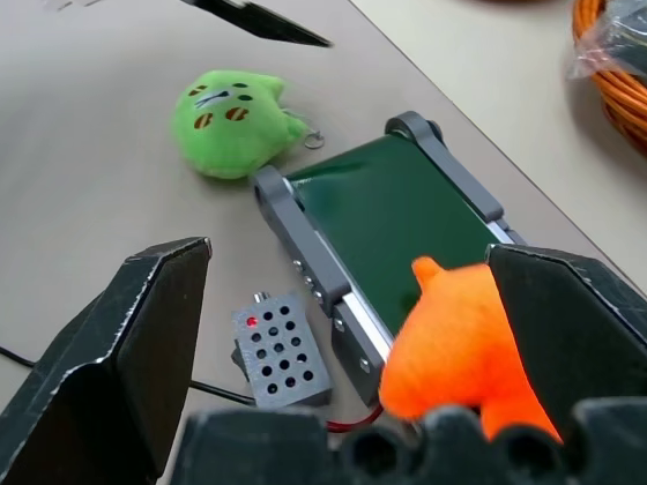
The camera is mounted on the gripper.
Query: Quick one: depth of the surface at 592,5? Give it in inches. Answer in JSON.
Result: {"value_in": 14.1}
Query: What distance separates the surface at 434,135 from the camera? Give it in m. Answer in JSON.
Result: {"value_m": 0.287}
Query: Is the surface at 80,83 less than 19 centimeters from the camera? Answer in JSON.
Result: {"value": false}
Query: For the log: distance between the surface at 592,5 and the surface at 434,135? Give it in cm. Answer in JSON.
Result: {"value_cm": 20.0}
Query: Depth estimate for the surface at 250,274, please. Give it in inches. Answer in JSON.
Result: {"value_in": 11.6}
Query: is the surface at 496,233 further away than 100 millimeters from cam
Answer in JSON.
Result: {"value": true}
